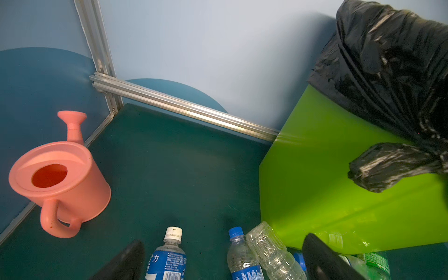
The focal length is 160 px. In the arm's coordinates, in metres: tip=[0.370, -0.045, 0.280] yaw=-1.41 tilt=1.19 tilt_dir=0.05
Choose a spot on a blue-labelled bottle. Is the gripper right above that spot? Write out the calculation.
Blue-labelled bottle: pixel (166, 262)
Where the gripper would land: (181, 279)
Offset right in the picture ≈ -0.030 m
Offset up in the picture ≈ 0.017 m
Picture right, in the arm's axes = (cos(yaw), sin(yaw)) = (cos(-1.41), sin(-1.41)) = (0.160, -0.987)
Picture up, in the arm's axes = (-sin(yaw), cos(yaw)) = (0.987, 0.160)
Move = offset right · picture right + offset up · picture up = -0.030 · (0.160, -0.987) + 0.017 · (0.987, 0.160) = (0.012, 0.032) m
Target = tip + move = (0.370, -0.045) + (0.012, 0.032) = (0.382, -0.013) m
Distance to move = √(0.012² + 0.032²) = 0.034 m
Lined up (within 0.02 m)? 0.034 ≥ 0.02, so no
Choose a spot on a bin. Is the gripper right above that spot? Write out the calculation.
Bin: pixel (339, 182)
Where the gripper would land: (181, 279)
Offset right in the picture ≈ 0.160 m
Offset up in the picture ≈ 0.076 m
Picture right, in the arm's axes = (cos(yaw), sin(yaw)) = (cos(-1.41), sin(-1.41)) = (0.160, -0.987)
Picture up, in the arm's axes = (-sin(yaw), cos(yaw)) = (0.987, 0.160)
Move = offset right · picture right + offset up · picture up = 0.160 · (0.160, -0.987) + 0.076 · (0.987, 0.160) = (0.101, -0.146) m
Target = tip + move = (0.370, -0.045) + (0.101, -0.146) = (0.471, -0.191) m
Distance to move = √(0.101² + (-0.146)²) = 0.178 m
Lined up (within 0.02 m)? 0.178 ≥ 0.02, so no
